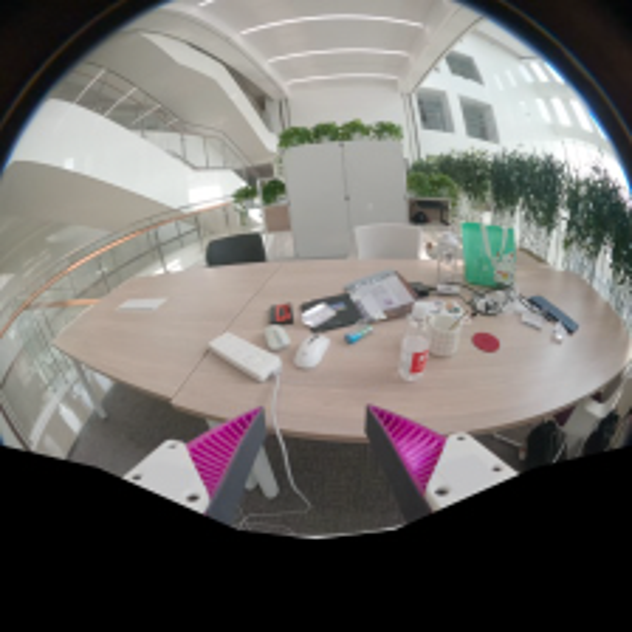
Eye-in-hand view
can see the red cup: no
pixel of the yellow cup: yellow cup not found
